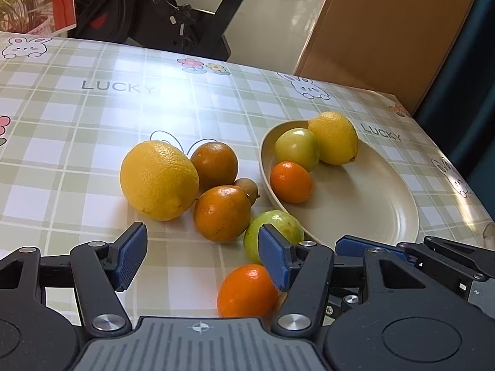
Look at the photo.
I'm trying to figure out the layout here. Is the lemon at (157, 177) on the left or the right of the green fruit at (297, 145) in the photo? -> left
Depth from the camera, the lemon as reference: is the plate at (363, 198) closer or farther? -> farther
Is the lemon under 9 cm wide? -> Yep
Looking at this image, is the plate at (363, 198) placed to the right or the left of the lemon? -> right
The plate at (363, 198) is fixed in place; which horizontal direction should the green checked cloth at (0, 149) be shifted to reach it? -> right
